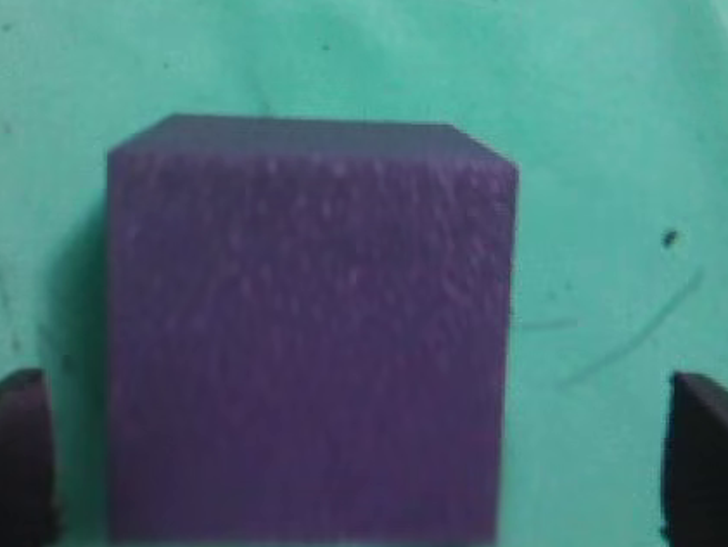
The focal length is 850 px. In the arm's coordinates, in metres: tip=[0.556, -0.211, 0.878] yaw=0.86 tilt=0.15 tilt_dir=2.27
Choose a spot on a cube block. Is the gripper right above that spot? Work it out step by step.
Cube block: pixel (310, 352)
Where the gripper would land: (351, 363)
Gap right in the picture ≈ -0.006 m
Gap up in the picture ≈ 0.003 m
Picture right, in the arm's axes = (cos(yaw), sin(yaw)) = (cos(0.86), sin(0.86)) = (0.652, 0.758)
Picture up, in the arm's axes = (-sin(yaw), cos(yaw)) = (-0.758, 0.652)
Move = gap right × picture right + gap up × picture up = -0.006 × (0.652, 0.758) + 0.003 × (-0.758, 0.652) = (-0.006, -0.003) m
Goal = tip + move = (0.556, -0.211) + (-0.006, -0.003) = (0.550, -0.214) m
Distance to move = √((-0.006)² + (-0.003)²) = 0.007 m
Lined up (within 0.02 m)? 0.007 < 0.02, so yes
